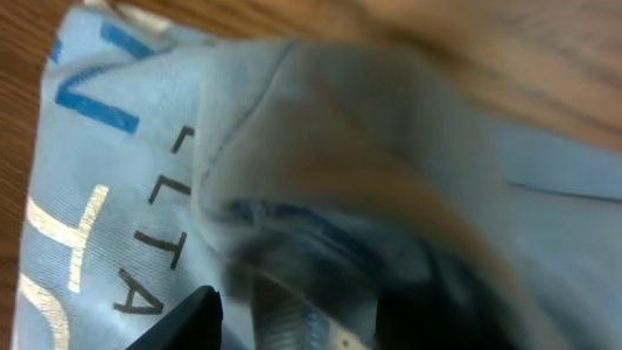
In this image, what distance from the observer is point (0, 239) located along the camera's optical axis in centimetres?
18.4

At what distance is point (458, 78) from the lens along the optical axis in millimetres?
113

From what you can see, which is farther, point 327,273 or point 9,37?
point 9,37

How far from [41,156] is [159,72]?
0.140 feet

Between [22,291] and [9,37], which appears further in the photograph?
[9,37]

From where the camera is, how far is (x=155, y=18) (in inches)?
5.36

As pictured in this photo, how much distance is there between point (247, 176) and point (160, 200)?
2.6 cm

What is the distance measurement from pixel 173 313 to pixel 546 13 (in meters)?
0.120

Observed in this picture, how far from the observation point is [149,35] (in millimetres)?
115

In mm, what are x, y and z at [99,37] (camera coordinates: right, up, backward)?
(-65, 42, -112)

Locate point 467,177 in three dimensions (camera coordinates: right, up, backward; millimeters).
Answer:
(44, -1, -108)

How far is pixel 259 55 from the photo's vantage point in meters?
0.106

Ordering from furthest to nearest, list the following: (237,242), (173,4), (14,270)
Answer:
(14,270) → (173,4) → (237,242)

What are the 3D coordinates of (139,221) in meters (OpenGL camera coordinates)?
(-0.046, -0.012, -0.100)

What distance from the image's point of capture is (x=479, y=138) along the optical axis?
0.112 meters

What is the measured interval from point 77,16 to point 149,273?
0.272ft

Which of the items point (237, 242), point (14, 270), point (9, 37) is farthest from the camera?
point (14, 270)

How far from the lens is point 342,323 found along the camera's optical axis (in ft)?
0.330

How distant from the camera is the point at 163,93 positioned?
0.342ft

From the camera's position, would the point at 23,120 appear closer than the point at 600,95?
No

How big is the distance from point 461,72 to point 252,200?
7.2cm

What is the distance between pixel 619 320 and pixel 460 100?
7.6cm

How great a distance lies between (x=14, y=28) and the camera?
15.6 centimetres
